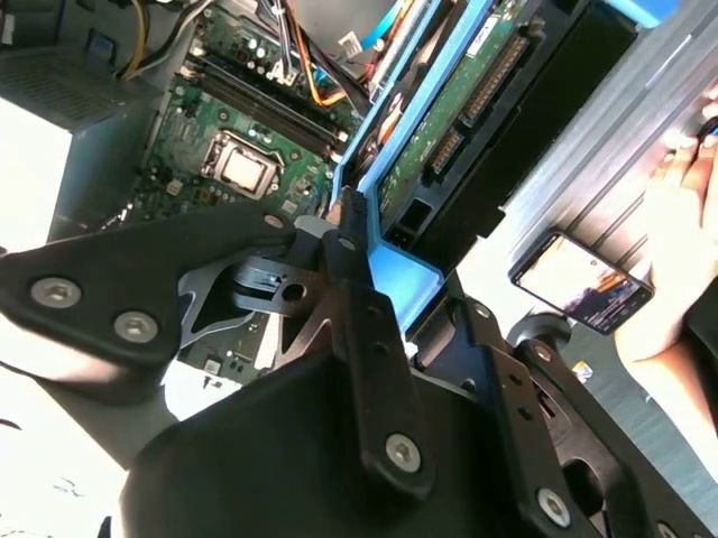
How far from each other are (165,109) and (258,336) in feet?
0.78

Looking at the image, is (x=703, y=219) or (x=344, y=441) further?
(x=703, y=219)

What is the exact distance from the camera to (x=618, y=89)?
0.41 m

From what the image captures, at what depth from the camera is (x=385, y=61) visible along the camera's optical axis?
27.1cm

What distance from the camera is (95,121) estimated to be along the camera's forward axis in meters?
0.31

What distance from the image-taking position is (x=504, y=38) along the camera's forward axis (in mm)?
107

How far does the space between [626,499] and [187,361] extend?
34.5cm

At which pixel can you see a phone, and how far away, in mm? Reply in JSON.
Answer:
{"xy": [582, 281], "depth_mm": 500}

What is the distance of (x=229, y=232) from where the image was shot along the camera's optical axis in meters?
0.10

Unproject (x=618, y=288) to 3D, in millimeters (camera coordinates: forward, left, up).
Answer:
(504, -299, -25)

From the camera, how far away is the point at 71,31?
392mm

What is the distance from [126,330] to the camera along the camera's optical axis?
2.59 inches

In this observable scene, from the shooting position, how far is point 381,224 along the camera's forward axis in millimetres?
140

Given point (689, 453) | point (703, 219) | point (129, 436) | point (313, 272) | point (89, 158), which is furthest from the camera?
point (689, 453)

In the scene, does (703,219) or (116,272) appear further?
(703,219)

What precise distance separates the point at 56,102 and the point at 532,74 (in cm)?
32.6

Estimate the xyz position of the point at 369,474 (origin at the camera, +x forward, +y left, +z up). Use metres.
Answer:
(0.059, -0.002, -0.028)

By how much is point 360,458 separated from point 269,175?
40.5 centimetres
